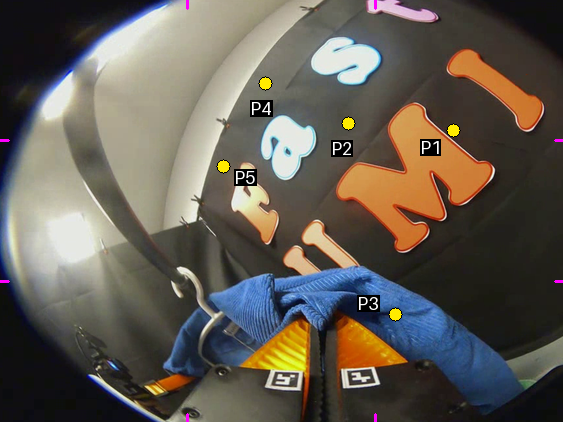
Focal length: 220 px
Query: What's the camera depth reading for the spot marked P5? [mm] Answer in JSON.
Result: {"result_mm": 984}
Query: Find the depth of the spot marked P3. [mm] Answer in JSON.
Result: {"result_mm": 141}
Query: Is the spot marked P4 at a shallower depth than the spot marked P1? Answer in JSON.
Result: {"result": false}
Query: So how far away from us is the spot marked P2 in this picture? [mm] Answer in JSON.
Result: {"result_mm": 552}
